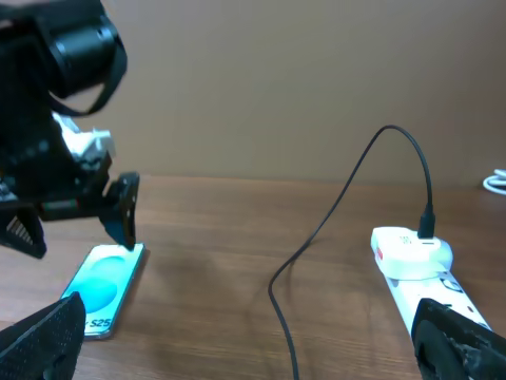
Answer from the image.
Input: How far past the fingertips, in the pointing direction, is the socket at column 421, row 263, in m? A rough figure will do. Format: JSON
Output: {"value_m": 0.20}
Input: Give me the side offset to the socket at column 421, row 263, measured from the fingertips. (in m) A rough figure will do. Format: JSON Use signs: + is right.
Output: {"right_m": 0.17}
